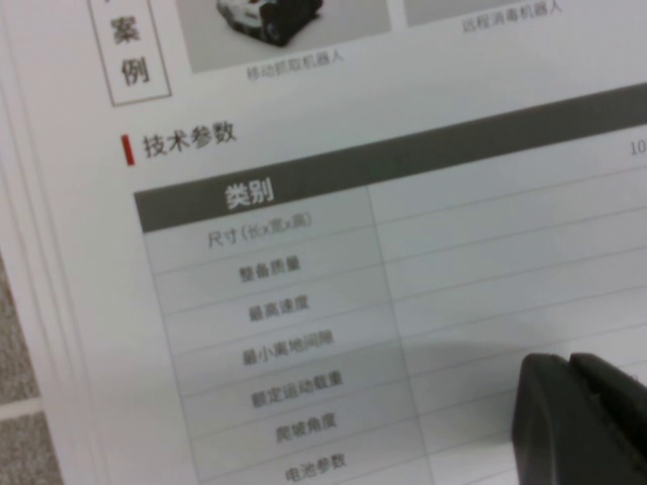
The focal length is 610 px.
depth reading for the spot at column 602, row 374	10.1 cm
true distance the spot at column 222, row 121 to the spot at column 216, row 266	3.0 cm
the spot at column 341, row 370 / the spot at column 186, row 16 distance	8.0 cm
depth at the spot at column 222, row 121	12.8 cm
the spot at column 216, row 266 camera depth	12.8 cm
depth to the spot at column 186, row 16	12.6 cm
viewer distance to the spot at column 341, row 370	13.0 cm
